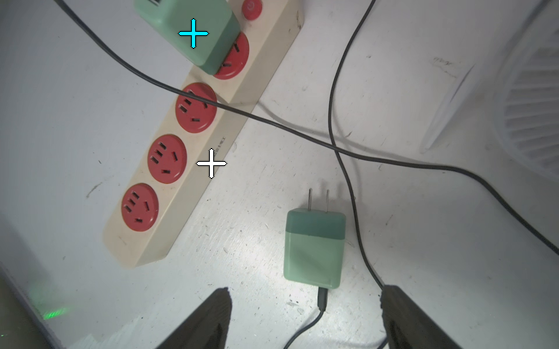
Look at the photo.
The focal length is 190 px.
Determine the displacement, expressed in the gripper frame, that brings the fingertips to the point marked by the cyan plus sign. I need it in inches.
2.4 inches to the left; 4.3 inches up; 3.0 inches forward
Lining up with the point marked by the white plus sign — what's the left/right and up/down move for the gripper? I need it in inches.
2.8 inches to the left; 1.1 inches up
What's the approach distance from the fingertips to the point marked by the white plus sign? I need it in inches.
Approximately 3.6 inches
